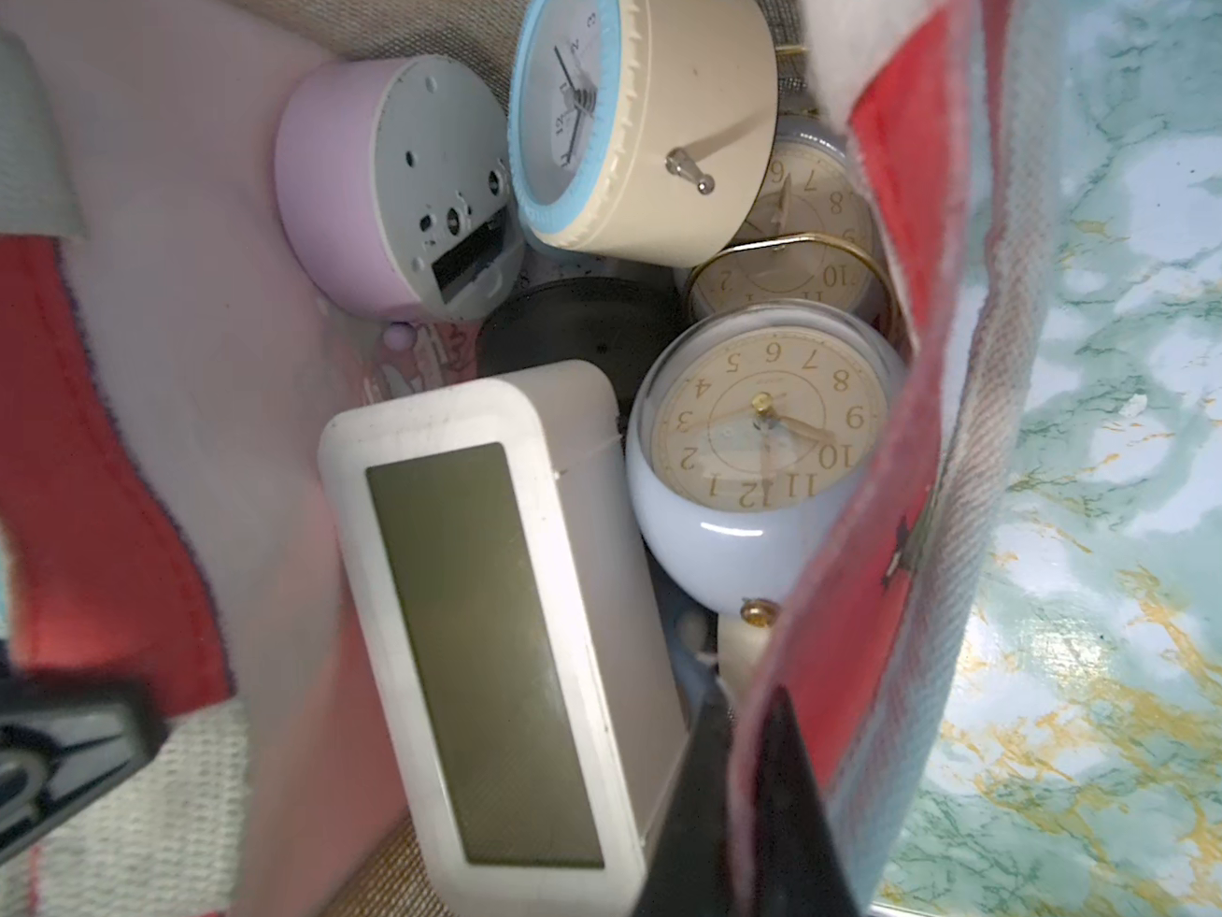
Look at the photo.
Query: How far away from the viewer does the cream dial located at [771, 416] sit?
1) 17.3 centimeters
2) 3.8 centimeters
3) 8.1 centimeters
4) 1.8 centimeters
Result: 1
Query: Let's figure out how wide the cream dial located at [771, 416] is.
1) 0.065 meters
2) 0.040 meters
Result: 1
